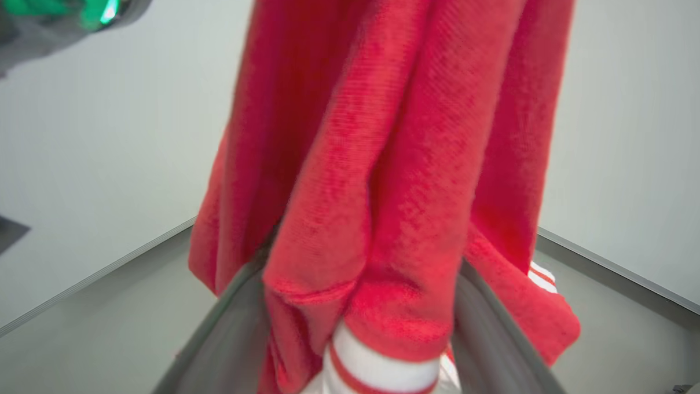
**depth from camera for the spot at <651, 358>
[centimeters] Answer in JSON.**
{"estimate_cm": 49.9}

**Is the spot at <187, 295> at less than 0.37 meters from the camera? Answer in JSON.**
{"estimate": false}

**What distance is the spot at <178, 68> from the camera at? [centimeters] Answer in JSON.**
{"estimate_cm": 46.3}

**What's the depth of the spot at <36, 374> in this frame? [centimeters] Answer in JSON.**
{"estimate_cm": 43.8}

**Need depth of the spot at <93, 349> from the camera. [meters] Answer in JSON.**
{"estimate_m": 0.476}

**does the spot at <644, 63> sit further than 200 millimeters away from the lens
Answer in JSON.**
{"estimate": true}

